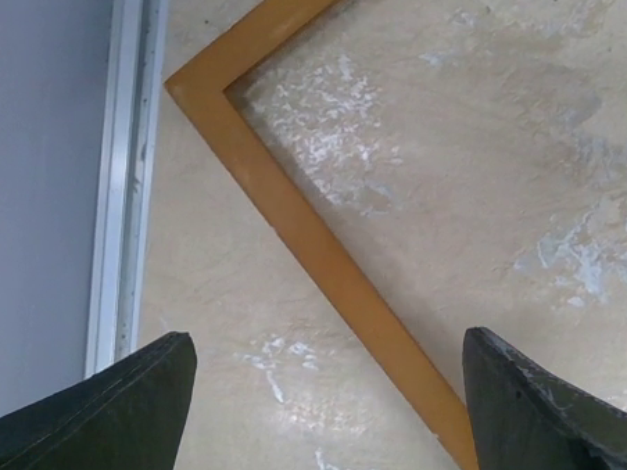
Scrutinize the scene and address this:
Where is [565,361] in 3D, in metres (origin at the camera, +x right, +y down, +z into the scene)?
(0.126, 0.063, 0.288)

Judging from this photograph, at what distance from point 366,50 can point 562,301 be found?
0.508 ft

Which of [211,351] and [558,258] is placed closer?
[558,258]

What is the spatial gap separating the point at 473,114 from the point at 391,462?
0.597ft

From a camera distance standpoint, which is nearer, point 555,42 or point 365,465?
point 555,42

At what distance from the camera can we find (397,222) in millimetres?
291

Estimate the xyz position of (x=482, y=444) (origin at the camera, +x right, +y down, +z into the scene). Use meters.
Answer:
(0.037, 0.046, 0.127)

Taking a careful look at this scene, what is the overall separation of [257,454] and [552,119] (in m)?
0.23

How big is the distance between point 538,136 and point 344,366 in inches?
5.86

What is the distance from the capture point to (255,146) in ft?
0.97

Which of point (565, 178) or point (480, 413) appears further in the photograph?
point (565, 178)

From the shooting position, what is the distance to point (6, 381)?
12.56 inches

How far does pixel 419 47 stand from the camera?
28.0 centimetres

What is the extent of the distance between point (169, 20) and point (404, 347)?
197 millimetres

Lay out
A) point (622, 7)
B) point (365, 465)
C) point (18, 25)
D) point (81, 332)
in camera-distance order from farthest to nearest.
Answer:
point (81, 332) > point (365, 465) > point (18, 25) > point (622, 7)

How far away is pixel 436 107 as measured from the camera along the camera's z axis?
0.28 meters

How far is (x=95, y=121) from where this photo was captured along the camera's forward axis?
0.33 m

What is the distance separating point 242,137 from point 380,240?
0.277ft

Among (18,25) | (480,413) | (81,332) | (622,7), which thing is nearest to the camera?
(480,413)

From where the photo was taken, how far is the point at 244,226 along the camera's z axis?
0.993ft

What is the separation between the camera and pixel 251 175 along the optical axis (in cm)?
29.7

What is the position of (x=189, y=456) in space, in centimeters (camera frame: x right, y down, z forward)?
(-6.6, 11.9, 32.3)

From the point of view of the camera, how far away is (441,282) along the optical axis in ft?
0.96
